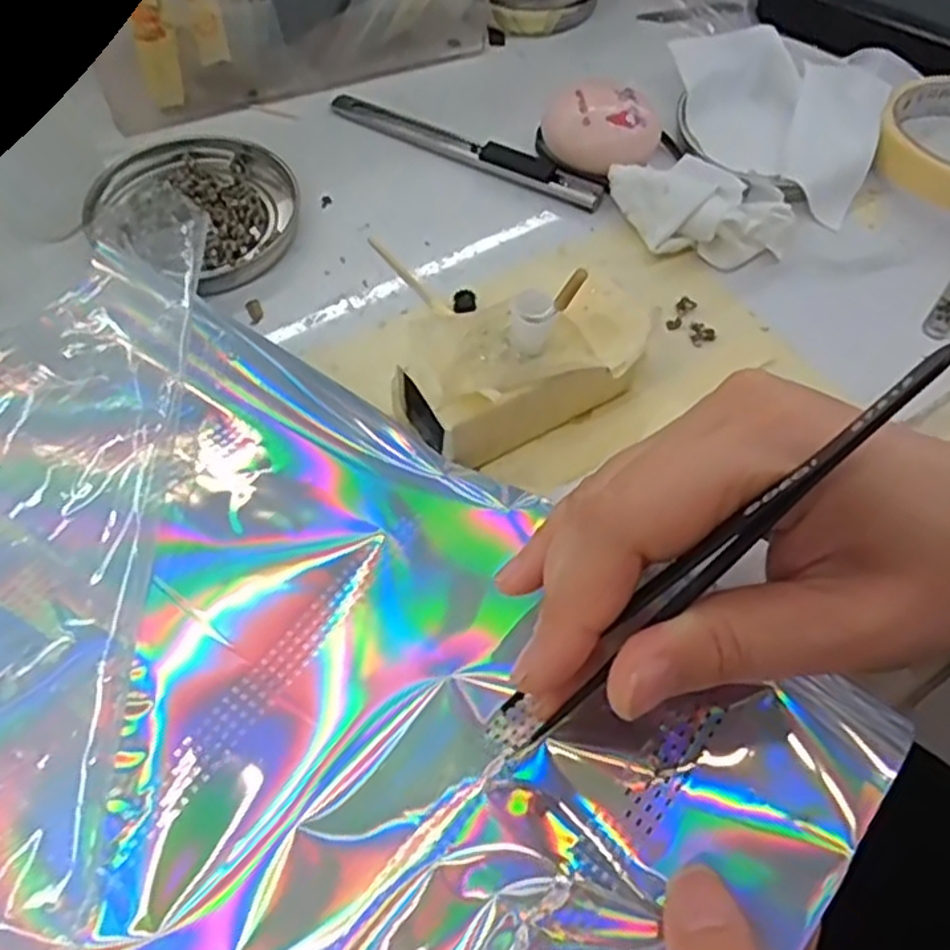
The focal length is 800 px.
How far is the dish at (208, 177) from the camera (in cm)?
31.8
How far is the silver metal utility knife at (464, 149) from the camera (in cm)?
34.1
